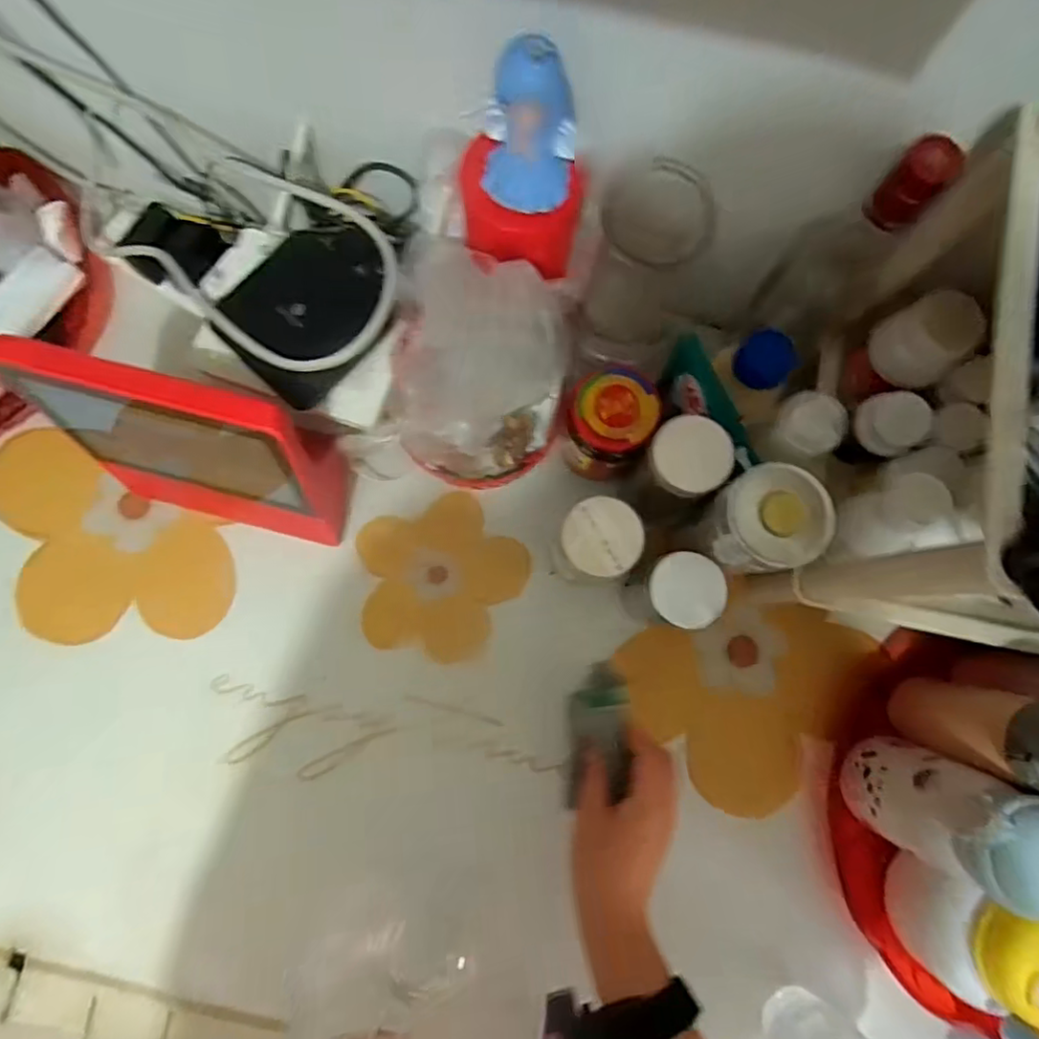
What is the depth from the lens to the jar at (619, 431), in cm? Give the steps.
Opposite edges: (613, 368), (613, 476)
Real size across the line of sight ≈ 9.6 cm
Size in pixels = 476 − 368 = 108 px
Focal length ≈ 610 px
Depth = focal length × real size / size in pixels = 610 × 9.6 / 108 = 54.2 cm
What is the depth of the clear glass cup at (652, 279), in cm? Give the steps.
Opposite edges: (671, 158), (623, 366)
Real size across the line of sight ≈ 15.7 cm
Size in pixels = √((671 − 623)² + (366 − 158)²) = 213 px
Depth = focal length × real size / size in pixels = 610 × 15.7 / 213 = 45.0 cm
